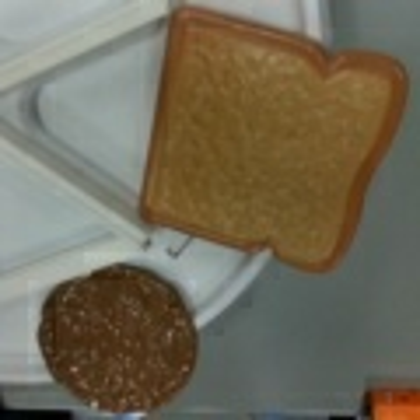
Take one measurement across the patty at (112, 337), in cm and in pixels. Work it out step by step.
Real size ≈ 7.1 cm
Endpoints: (40, 337), (194, 337)
Size in the image = 194 − 40 = 154 px
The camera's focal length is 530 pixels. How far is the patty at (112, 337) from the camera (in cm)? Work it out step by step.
Depth = focal length × real size ÷ size in the image = 530 × 7.1 ÷ 154 = 24.4 cm
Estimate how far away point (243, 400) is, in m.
0.37
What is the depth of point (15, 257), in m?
0.23
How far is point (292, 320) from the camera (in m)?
0.34
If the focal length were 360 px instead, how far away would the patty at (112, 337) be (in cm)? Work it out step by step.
Depth = focal length × real size ÷ size in the image = 360 × 7.1 ÷ 154 = 16.6 cm
